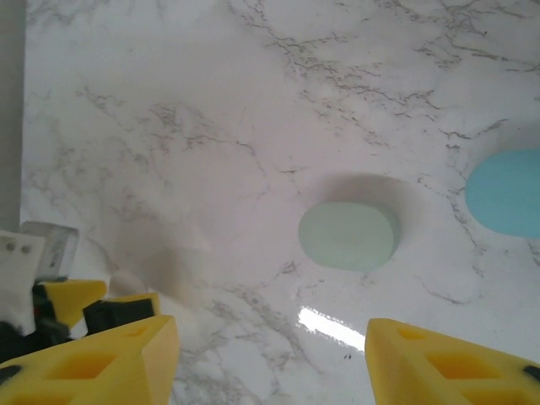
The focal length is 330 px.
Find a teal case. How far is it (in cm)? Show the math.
Position in the image: (504, 192)
Edges: (502, 152), (502, 233)
Size in the image = 233 − 152 = 81 px
Actual size ≈ 3.9 cm
Depth = focal length × actual size ÷ size in the image = 330 × 3.9 ÷ 81 = 15.9 cm
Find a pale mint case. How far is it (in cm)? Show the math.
Position in the image: (348, 234)
Edges: (299, 230), (397, 241)
Size in the image = √((397 − 299)² + (241 − 230)²) = 99 px
Actual size ≈ 5.9 cm
Depth = focal length × actual size ÷ size in the image = 330 × 5.9 ÷ 99 = 19.7 cm
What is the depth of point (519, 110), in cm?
16.6
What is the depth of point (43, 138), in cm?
44.5
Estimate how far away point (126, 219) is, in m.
0.353
